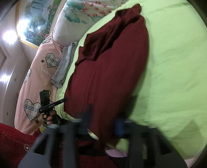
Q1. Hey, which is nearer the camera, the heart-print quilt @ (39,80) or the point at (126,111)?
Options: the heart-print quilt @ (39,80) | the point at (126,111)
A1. the point at (126,111)

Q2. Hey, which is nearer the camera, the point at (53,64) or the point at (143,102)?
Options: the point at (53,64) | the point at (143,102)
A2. the point at (143,102)

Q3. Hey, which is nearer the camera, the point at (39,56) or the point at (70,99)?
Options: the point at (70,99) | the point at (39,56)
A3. the point at (70,99)

